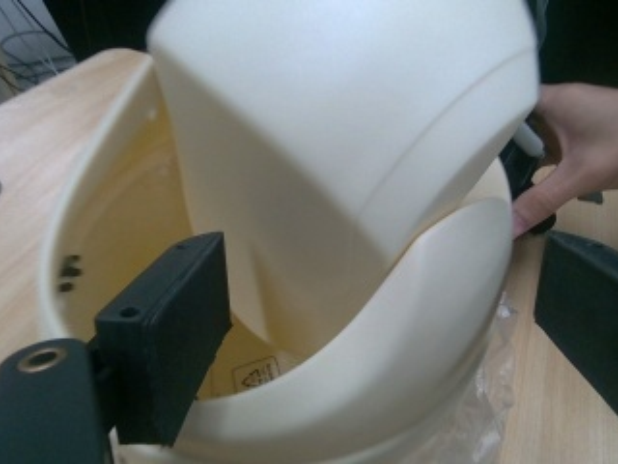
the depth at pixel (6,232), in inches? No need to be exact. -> 12 in
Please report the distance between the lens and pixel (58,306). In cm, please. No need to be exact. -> 11 cm
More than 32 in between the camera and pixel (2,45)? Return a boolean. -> true
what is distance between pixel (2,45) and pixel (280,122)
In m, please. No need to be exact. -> 1.94 m
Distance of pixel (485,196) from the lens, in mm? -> 88 mm
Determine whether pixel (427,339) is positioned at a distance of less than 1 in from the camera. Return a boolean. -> false
